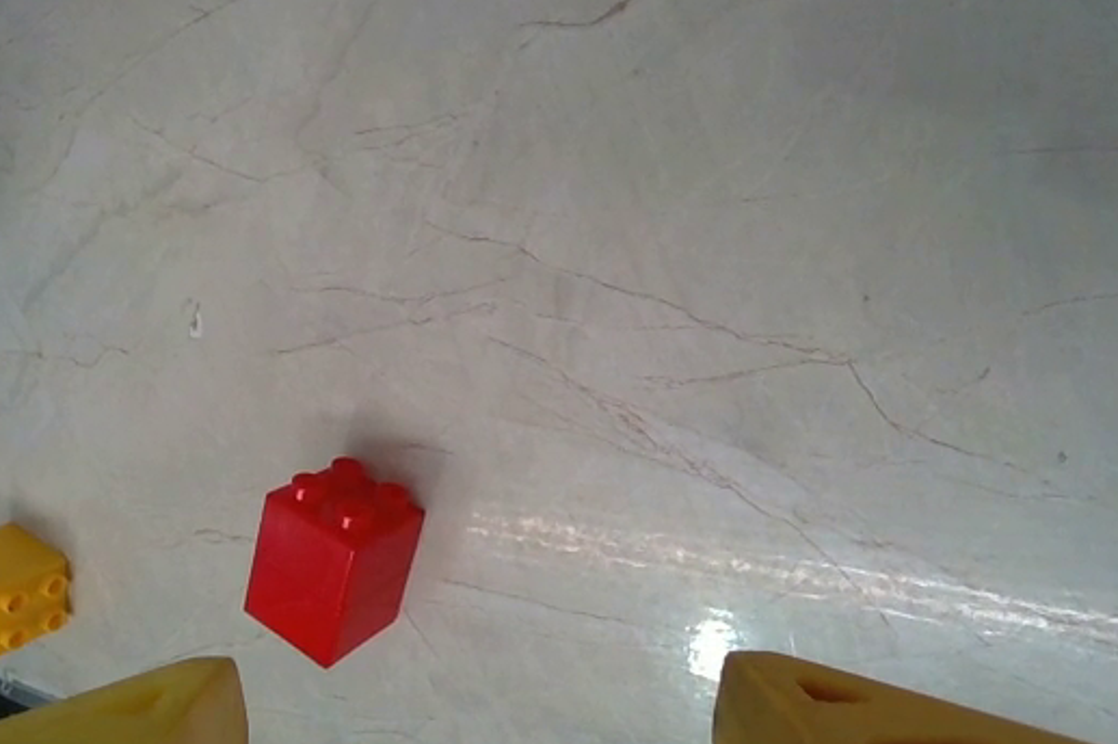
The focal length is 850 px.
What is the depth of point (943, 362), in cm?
16.2
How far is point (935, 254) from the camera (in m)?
0.160
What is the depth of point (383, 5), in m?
0.212
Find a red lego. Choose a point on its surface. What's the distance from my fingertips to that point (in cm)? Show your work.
Where the fingertips would meet: at (477, 701), depth: about 9.3 cm
Red lego: at (336, 559), depth: about 21.4 cm
Ahead = object depth - fingertip depth = 21.4 - 9.3 = 12.1 cm
Right of the fingertips: about -3.3 cm
Down from the fingertips: about 1.0 cm
Straight-line distance = sqrt(ahead^2 + right^2 + down^2) = sqrt(12.1^2 + (-3.3)^2 + 1.0^2) = 12.6 cm
